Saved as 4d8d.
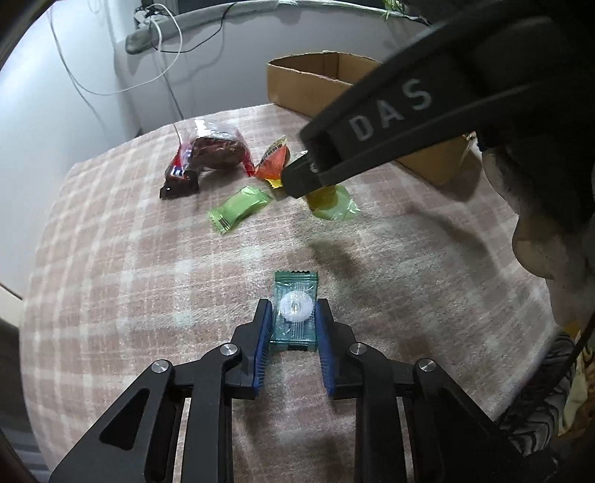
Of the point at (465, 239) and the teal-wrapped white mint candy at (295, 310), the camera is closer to the teal-wrapped white mint candy at (295, 310).
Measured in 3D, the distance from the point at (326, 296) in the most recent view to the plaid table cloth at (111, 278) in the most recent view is 158 millimeters.
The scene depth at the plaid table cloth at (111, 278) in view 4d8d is 133 millimeters.
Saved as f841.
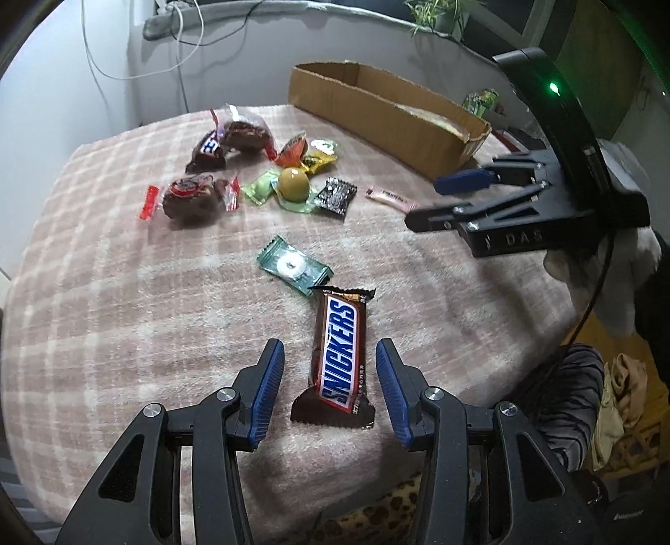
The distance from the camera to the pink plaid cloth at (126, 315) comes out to 123 millimeters.
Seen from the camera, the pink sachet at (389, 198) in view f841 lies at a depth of 214 millimeters.
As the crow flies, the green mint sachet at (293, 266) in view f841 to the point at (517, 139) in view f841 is 1130 millimeters.
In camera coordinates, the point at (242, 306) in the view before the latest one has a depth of 126 millimeters.
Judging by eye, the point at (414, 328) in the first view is 116 millimeters from the camera.
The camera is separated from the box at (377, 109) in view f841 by 226 millimeters.
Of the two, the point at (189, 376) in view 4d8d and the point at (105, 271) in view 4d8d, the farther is the point at (105, 271) in view 4d8d.
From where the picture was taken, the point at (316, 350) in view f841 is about 120 millimeters away.
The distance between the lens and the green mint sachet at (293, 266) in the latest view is 157 millimeters.
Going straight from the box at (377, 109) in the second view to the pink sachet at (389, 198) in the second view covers 108 millimeters.
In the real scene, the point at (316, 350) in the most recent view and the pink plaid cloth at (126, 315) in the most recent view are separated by 122 millimeters, point to point.
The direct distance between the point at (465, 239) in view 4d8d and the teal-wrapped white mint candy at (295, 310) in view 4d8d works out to 149 millimeters.
